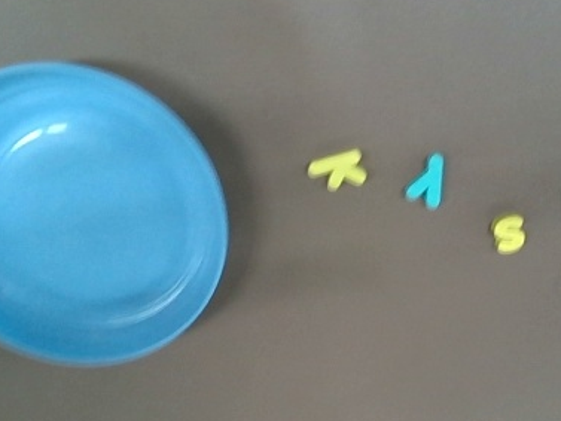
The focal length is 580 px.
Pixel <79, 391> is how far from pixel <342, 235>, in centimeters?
23.1 centimeters
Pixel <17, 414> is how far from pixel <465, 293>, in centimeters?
34.7 centimeters
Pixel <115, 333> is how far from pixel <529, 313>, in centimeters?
29.3 centimeters
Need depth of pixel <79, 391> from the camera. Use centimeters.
44.0 centimeters
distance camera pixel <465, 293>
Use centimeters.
39.8 centimeters
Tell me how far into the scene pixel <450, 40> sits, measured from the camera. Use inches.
13.6 inches
